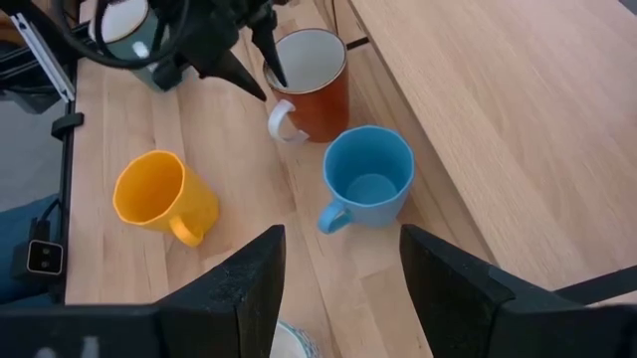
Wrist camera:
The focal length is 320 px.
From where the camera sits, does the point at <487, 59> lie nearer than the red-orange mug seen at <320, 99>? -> yep
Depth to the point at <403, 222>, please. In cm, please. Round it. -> 38 cm
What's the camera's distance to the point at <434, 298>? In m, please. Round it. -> 0.08 m
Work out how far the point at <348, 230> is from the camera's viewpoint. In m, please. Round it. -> 0.39 m
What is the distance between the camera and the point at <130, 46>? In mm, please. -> 455 mm
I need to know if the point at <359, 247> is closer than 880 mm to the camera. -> yep
